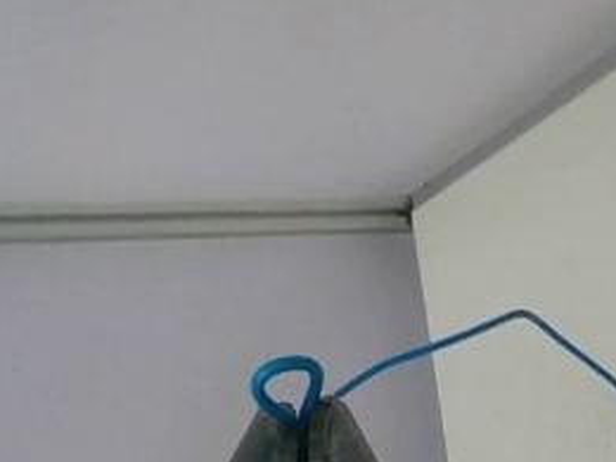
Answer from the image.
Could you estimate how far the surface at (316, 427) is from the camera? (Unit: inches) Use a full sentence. The surface at (316, 427) sits 4.9 in from the camera.
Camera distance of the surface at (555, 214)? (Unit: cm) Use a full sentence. The camera sees the surface at (555, 214) at a depth of 78.5 cm.
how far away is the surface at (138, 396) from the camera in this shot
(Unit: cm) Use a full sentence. The distance between the lens and the surface at (138, 396) is 91.2 cm.
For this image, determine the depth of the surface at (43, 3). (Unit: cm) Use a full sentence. In this image, the depth of the surface at (43, 3) is roughly 59.0 cm.
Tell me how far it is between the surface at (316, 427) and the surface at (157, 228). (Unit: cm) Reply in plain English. Straight-line distance, the surface at (316, 427) to the surface at (157, 228): 85.4 cm.
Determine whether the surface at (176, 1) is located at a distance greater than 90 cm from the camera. no
